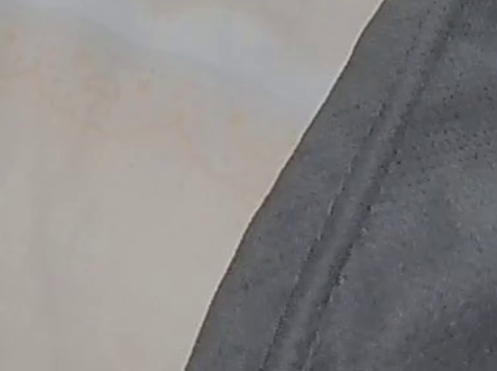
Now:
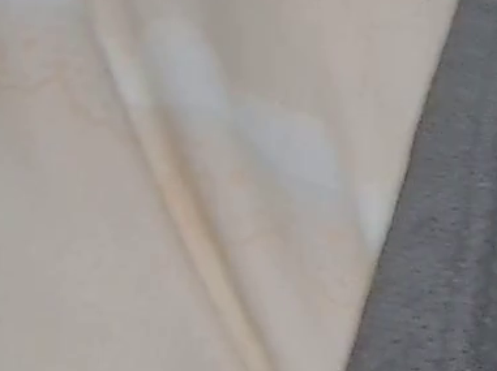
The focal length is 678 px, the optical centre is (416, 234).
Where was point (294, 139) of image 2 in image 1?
[267, 79]
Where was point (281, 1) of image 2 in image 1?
out of view
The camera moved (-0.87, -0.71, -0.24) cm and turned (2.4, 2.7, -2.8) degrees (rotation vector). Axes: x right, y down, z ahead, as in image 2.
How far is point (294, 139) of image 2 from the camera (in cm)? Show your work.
In image 1: (267, 79)
Lens distortion: small
With the camera's turn undone = (267, 79) rotated by (-2.4, -2.7, 2.8) degrees = (242, 99)
Parallax in x = 242 − 294 = -52 px
Pixels from centre = 242 − 416 = -174 px
Depth = (focal length × move right − pixels from centre × move ahead) ÷ parallax = (678 × (-0.87) − (-174) × (-0.24)) ÷ (-52) = (-589.86 − 41.76) ÷ (-52) = -631.62 ÷ (-52) = 12.1 cm
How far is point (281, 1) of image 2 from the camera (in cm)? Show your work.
In image 1: out of view, so can't triangulate
Depth ≈ 13.6 cm
